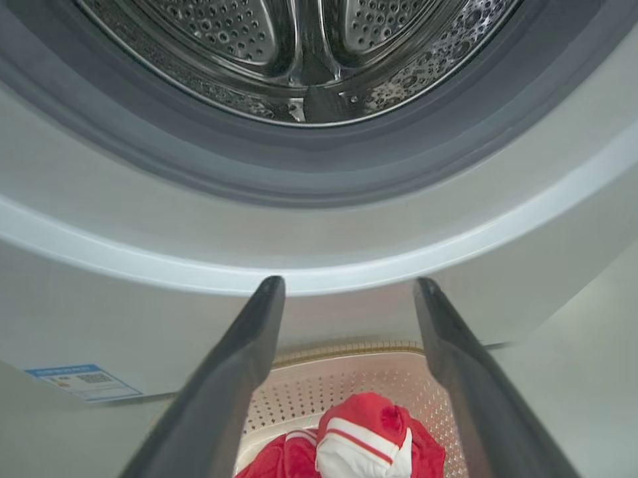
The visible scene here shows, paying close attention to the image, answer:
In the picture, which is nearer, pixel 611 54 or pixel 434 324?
pixel 434 324

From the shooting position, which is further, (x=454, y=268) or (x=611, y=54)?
(x=454, y=268)

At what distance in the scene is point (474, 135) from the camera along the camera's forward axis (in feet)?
0.61

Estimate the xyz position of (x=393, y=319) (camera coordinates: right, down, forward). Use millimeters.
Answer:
(74, 80, 317)

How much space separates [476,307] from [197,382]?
323 millimetres

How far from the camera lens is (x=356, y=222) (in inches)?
9.36

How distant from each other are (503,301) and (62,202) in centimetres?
38.0

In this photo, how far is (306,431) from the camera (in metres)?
0.35

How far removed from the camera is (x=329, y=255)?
260mm

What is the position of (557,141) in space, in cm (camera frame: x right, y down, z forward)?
(15.6, -6.4, 19.6)

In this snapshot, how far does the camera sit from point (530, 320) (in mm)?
392

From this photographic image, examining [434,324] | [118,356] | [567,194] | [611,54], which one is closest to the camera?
[434,324]

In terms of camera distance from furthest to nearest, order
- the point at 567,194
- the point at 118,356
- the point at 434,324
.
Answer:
the point at 118,356 → the point at 567,194 → the point at 434,324

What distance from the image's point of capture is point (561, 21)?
0.497 feet

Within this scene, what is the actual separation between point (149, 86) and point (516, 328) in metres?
0.47

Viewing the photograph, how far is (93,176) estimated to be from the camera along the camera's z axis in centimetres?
18.9

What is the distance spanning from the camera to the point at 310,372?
32.8cm

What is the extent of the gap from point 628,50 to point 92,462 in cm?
60.1

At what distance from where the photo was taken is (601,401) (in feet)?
1.30

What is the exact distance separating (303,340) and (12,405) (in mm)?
393

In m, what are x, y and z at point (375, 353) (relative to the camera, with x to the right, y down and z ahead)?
(0.056, 0.114, 0.320)

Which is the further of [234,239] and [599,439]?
[599,439]

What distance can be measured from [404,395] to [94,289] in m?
0.31
